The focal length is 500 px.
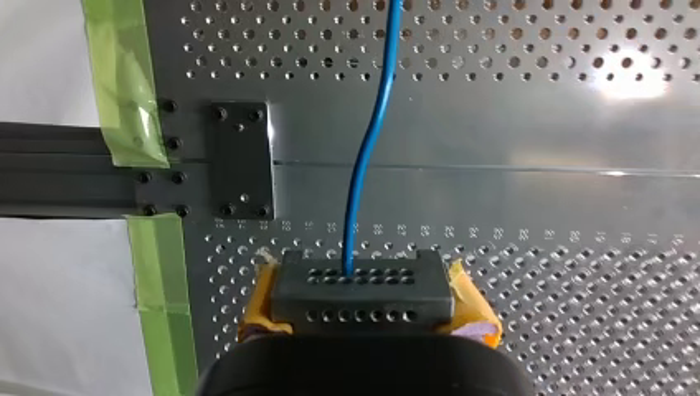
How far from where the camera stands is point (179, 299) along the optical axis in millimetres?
465

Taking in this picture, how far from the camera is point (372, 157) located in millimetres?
404

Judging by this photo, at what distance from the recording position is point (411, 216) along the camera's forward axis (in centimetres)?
41.7

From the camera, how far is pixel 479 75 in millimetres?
376

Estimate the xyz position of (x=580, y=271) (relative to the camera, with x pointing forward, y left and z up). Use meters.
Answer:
(0.416, -0.190, -0.050)

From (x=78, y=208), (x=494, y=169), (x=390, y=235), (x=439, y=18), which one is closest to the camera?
(x=439, y=18)

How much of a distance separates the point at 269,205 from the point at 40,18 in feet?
0.766

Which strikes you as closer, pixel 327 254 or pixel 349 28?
pixel 349 28

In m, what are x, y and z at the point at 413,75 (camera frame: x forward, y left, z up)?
(0.381, -0.047, 0.105)

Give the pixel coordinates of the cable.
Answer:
(365, 152)

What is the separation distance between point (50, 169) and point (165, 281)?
14.1cm

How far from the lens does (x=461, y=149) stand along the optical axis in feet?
1.295

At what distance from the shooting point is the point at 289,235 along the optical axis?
43.4cm

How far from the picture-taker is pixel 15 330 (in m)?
0.502

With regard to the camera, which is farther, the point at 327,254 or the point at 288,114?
the point at 327,254

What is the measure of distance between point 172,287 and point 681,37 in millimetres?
459

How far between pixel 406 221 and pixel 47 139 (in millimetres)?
320

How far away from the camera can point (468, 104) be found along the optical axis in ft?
1.258
